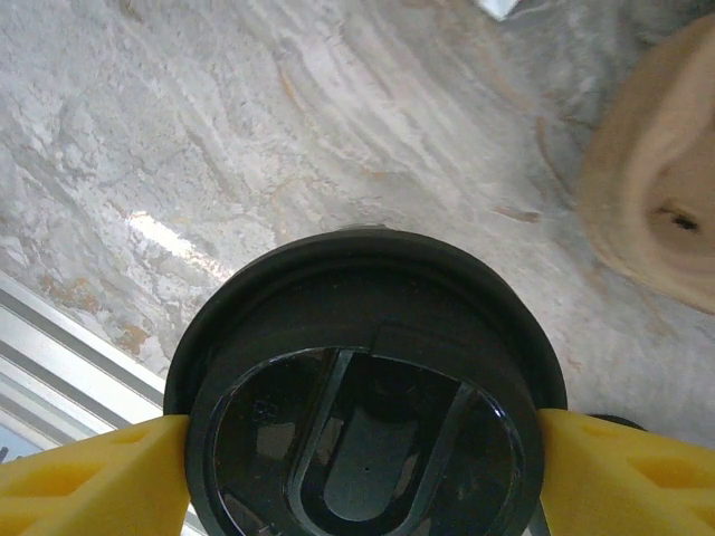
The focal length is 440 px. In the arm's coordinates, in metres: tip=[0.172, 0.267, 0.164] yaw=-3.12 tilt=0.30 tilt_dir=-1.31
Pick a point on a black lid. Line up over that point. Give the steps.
Black lid: pixel (373, 376)
Where the gripper would land: (363, 433)
Gap right in the image ≈ 0.002 m
Gap up in the image ≈ 0.015 m
Image right, in the arm's axes = (cos(yaw), sin(yaw)) = (cos(-3.12), sin(-3.12)) = (-1.000, -0.022)
Image up, in the arm's axes = (-sin(yaw), cos(yaw)) = (0.022, -1.000)
Move = gap right × image right + gap up × image up = 0.002 × (-1.000, -0.022) + 0.015 × (0.022, -1.000) = (-0.002, -0.015) m
New position = tip + move = (0.172, 0.267) + (-0.002, -0.015) = (0.170, 0.252) m
Distance to move = √((-0.002)² + (-0.015)²) = 0.015 m
Already lined up (within 0.02 m)? 0.015 < 0.02, so yes
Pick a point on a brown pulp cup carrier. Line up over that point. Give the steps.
Brown pulp cup carrier: pixel (646, 187)
Where the gripper would land: (363, 433)
Gap right in the image ≈ 0.093 m
Gap up in the image ≈ 0.053 m
Image right, in the arm's axes = (cos(yaw), sin(yaw)) = (cos(-3.12), sin(-3.12)) = (-1.000, -0.022)
Image up, in the arm's axes = (-sin(yaw), cos(yaw)) = (0.022, -1.000)
Move = gap right × image right + gap up × image up = 0.093 × (-1.000, -0.022) + 0.053 × (0.022, -1.000) = (-0.092, -0.055) m
New position = tip + move = (0.172, 0.267) + (-0.092, -0.055) = (0.080, 0.212) m
Distance to move = √((-0.092)² + (-0.055)²) = 0.107 m
Already lined up (within 0.02 m)? 0.107 ≥ 0.02, so no
